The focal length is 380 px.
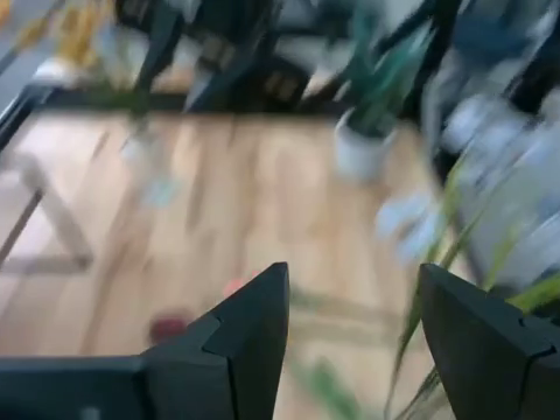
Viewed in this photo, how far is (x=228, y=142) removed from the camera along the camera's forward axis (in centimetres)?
81.1

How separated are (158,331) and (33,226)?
0.935 feet

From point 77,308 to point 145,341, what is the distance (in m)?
0.106

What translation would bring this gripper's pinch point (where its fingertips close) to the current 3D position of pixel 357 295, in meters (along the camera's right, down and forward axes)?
(0.096, 0.109, 0.452)

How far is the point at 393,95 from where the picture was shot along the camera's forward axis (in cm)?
65.6

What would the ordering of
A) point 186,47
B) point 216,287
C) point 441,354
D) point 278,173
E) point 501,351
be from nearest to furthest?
point 501,351, point 441,354, point 186,47, point 216,287, point 278,173

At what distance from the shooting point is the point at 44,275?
548 millimetres

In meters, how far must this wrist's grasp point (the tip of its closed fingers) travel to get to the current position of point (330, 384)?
0.394

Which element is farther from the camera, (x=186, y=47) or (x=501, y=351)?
(x=186, y=47)

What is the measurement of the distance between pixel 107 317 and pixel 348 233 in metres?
0.380

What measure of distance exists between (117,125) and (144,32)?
0.480 meters

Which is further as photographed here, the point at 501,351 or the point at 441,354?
the point at 441,354

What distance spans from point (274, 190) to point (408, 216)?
0.842 feet

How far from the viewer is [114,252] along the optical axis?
586 millimetres

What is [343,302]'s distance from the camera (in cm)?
55.0

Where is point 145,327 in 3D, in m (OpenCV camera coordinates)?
(-0.167, 0.148, 0.492)

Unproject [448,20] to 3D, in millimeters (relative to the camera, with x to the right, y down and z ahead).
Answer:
(273, -307, 584)

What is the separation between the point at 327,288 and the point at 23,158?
1.928ft

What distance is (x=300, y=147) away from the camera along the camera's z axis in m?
0.820

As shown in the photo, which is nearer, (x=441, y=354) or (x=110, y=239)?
(x=441, y=354)

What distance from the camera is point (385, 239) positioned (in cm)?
64.3

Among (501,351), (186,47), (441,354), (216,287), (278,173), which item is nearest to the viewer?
(501,351)

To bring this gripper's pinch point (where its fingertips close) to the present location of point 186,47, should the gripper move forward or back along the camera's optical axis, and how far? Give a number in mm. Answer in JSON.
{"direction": "forward", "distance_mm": 277}

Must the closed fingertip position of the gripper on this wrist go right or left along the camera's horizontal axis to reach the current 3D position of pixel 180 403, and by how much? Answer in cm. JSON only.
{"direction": "left", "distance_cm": 3.3}

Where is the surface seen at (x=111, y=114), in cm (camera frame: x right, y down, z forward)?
(-35.5, -20.2, 84.4)

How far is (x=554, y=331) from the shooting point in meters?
0.061

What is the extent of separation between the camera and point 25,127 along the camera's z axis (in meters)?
0.789
